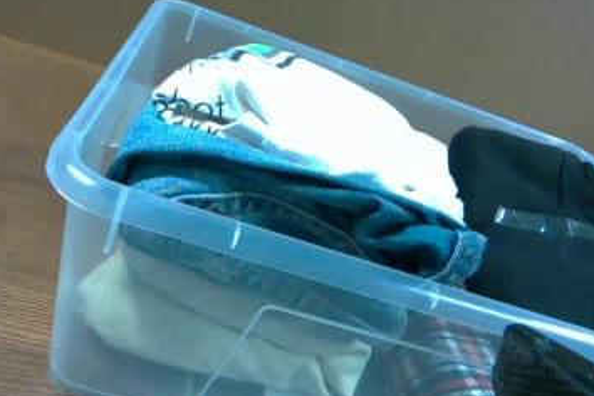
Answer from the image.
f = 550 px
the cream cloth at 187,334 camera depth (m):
0.236
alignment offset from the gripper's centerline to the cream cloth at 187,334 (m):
left 0.021; down 0.100
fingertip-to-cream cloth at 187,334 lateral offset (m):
left 0.021
